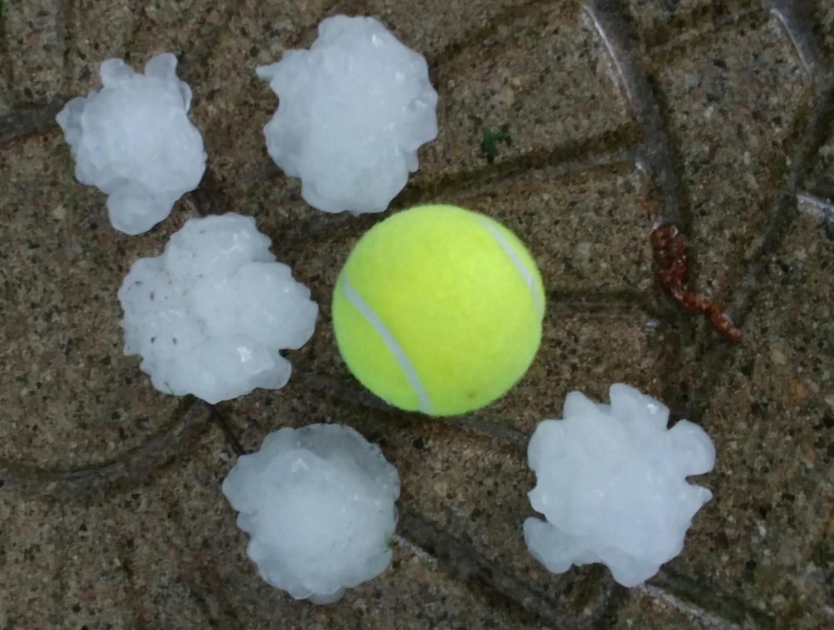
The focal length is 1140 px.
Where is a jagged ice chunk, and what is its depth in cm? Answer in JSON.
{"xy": [615, 484], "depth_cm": 37.4}
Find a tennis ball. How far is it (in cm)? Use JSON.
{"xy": [438, 310], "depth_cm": 33.2}
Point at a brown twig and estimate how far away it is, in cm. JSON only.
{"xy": [677, 276], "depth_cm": 39.4}
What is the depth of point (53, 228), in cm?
40.9
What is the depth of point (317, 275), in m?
0.41
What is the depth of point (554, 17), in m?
0.40
